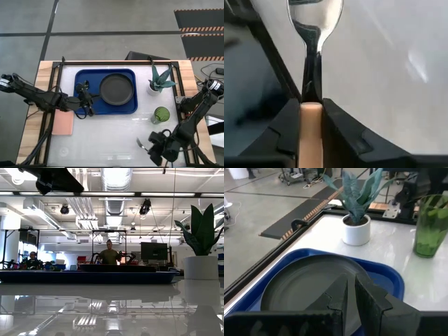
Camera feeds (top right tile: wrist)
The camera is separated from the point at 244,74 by 30.0 cm.
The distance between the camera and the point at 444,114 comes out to 20.4 cm.
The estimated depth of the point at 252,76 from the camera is 29.3 cm.
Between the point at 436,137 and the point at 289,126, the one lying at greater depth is the point at 436,137.
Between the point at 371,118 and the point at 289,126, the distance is 16.1 cm.
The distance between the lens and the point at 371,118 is 22.8 cm.
